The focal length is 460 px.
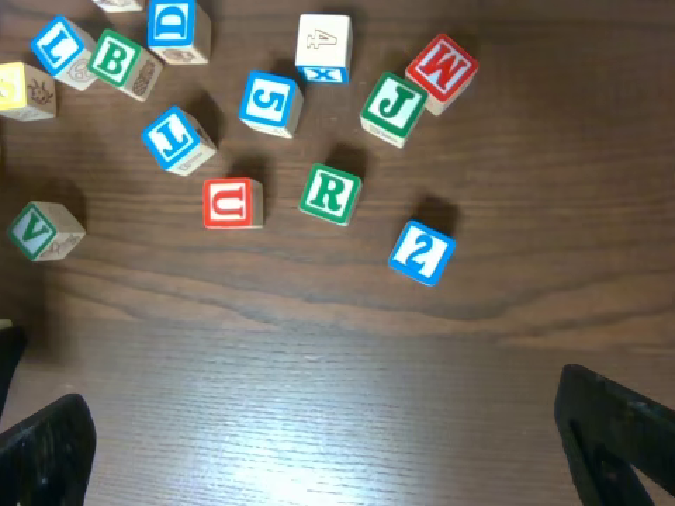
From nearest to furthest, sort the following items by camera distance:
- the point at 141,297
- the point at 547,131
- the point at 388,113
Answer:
the point at 388,113
the point at 547,131
the point at 141,297

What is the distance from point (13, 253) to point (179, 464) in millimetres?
199

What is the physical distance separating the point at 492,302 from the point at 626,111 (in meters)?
0.139

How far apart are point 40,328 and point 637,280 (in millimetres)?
406

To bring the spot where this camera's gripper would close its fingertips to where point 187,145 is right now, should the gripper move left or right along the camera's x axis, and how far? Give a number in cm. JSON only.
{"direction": "left", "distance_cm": 8.7}

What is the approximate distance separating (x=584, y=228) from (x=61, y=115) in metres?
0.362

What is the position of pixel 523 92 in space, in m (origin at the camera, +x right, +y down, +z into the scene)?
(0.114, -0.099, 0.287)

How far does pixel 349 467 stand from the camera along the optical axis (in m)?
0.306

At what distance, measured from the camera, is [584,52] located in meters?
0.283

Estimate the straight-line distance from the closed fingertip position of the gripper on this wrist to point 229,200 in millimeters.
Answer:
202

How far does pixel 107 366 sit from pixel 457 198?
0.887 feet

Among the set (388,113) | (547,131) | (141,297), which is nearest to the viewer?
(388,113)

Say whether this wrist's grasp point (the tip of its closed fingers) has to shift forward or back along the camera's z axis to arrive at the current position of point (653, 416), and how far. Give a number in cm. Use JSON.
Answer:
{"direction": "back", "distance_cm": 2.2}

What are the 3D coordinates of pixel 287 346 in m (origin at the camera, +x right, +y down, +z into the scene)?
(-0.034, 0.063, 0.307)

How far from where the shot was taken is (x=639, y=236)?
0.284 m

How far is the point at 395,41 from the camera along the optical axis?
0.293 metres

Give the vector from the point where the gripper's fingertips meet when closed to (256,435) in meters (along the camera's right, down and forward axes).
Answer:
(-0.050, 0.091, 0.217)

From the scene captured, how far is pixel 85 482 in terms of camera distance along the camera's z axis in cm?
9.1

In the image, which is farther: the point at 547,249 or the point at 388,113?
the point at 547,249

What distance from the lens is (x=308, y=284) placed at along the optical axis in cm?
30.4

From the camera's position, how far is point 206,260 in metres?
0.310

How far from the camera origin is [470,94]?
29.0 centimetres

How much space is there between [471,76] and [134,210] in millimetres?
236

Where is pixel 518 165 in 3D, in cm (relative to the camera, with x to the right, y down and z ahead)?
(11.1, -5.4, 28.9)

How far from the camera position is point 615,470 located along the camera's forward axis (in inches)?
3.32

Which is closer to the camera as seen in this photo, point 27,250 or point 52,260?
point 27,250
